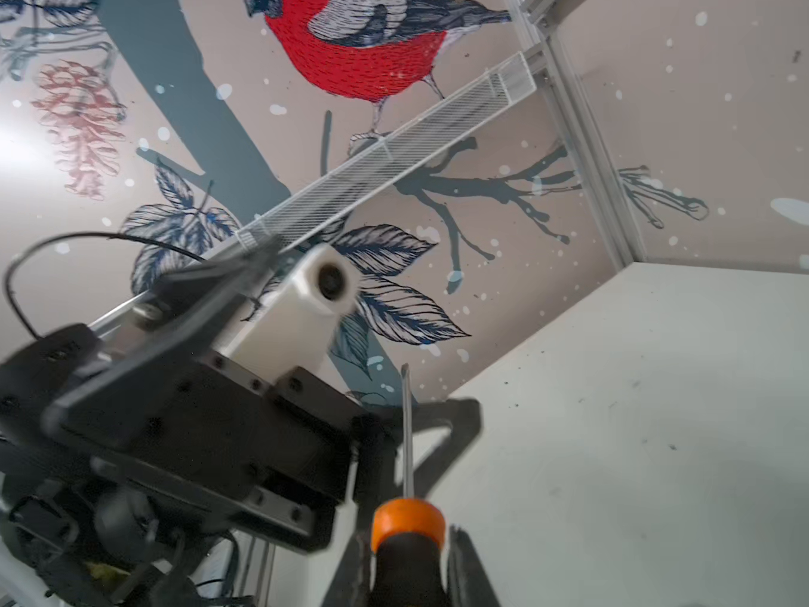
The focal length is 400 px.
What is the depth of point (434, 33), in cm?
62.5
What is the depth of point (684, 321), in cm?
48.7
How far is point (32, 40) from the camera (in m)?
0.532
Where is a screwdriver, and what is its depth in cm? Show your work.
Position in the image: (406, 521)
Edge pixels: (373, 524), (445, 524)
Span in pixels = 445 - 373 = 72 px
Actual span ≈ 1.7 cm
Depth = focal length × actual span / span in pixels = 400 × 1.7 / 72 = 9.4 cm
